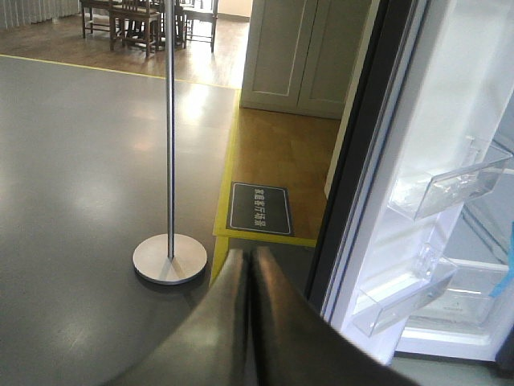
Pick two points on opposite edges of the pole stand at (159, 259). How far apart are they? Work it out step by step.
Real size ≈ 27.1 cm
Edges: (132, 259), (206, 259)
Size in the image = 206 - 132 = 74 px
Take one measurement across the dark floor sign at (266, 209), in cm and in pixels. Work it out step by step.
Real size ≈ 30.0 cm
Edges: (230, 205), (289, 212)
Size in the image = √((289 - 230)² + (212 - 205)²) = 59 px
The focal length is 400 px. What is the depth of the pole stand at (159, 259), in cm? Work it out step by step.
Depth = focal length · real size / size in the image = 400 · 27.1 / 74 = 146.5 cm
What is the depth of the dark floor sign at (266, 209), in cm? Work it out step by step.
Depth = focal length · real size / size in the image = 400 · 30.0 / 59 = 203.4 cm
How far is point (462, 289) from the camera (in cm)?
118.8
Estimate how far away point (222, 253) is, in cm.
161.1
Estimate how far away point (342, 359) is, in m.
0.06
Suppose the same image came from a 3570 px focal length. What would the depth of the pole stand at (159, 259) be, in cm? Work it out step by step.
Depth = focal length · real size / size in the image = 3570 · 27.1 / 74 = 1307.4 cm
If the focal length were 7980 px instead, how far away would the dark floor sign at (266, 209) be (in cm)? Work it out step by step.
Depth = focal length · real size / size in the image = 7980 · 30.0 / 59 = 4057.6 cm
